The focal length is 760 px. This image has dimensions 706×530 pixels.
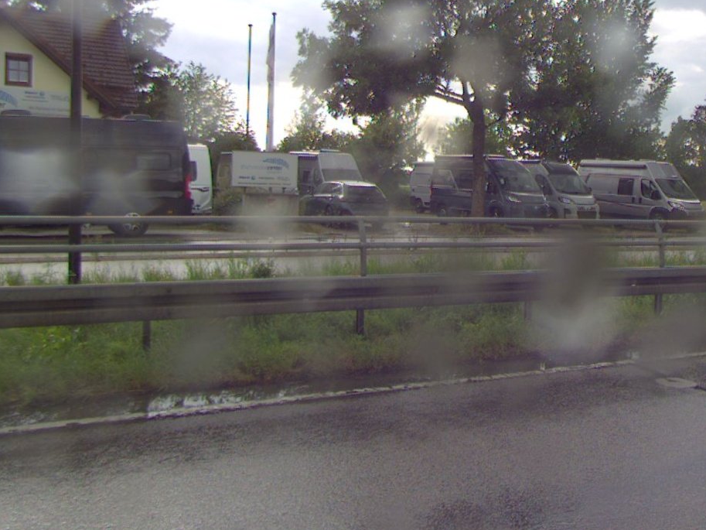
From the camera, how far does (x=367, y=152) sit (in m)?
63.3

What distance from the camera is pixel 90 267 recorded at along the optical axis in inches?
352

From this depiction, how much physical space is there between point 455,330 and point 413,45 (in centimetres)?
1635

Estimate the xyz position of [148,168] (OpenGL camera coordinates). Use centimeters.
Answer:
(-481, 225, -1905)

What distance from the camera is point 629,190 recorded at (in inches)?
1135

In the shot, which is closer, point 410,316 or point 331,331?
point 331,331

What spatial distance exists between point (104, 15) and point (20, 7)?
127 inches

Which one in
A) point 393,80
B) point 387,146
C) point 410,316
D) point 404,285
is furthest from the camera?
point 387,146

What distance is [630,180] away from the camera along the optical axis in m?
28.9

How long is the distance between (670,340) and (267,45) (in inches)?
732

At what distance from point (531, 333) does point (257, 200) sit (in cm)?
1613

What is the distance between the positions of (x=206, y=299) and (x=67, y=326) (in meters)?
1.53

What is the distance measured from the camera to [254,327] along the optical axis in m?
7.94

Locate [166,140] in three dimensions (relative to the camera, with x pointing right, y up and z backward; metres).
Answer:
(-4.44, 2.92, -19.14)

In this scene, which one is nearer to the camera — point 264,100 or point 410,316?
point 410,316

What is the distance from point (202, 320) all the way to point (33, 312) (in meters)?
1.89

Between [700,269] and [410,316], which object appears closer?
[410,316]

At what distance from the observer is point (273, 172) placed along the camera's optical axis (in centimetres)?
2341

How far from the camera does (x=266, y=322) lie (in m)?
7.87

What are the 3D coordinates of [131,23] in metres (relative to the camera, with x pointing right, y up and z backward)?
(-12.84, 13.73, -46.33)

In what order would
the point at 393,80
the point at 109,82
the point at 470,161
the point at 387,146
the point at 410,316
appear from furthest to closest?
the point at 387,146, the point at 109,82, the point at 470,161, the point at 393,80, the point at 410,316

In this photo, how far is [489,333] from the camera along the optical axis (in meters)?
7.58

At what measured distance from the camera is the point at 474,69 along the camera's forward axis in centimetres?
2232
